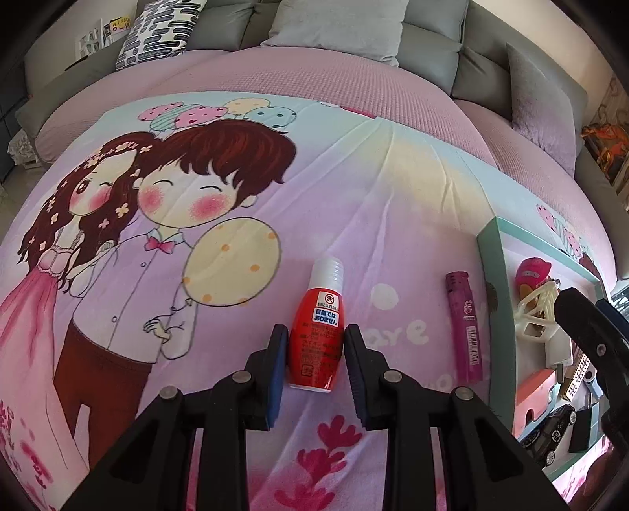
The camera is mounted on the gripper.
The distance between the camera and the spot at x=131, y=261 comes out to 13.4 centimeters.
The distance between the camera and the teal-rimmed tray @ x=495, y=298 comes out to 14.2 centimeters.
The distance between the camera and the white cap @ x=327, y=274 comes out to 13.5 centimeters.
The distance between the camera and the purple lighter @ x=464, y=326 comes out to 13.6 centimeters.
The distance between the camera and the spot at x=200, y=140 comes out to 19.1 centimeters.
